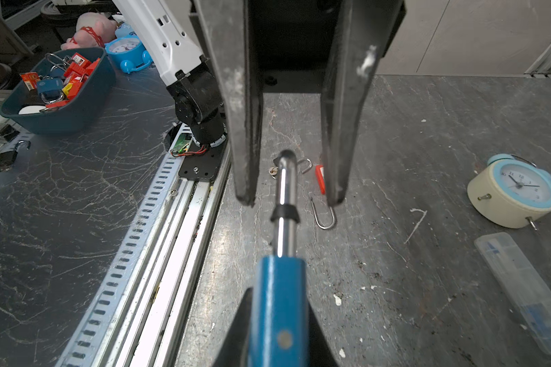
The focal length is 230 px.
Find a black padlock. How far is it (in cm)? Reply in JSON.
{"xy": [4, 161], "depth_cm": 46.8}
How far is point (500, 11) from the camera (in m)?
0.506
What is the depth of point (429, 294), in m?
0.298
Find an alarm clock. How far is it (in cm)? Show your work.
Pixel: (514, 194)
Opposite edges: (491, 220), (536, 166)
Apparent span = √((536 - 491)² + (220 - 166)²) = 70 px
Real span ≈ 9.7 cm
Distance from the camera = focal length × real span / apparent span = 230 × 9.7 / 70 = 31.9 cm
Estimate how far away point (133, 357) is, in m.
0.283
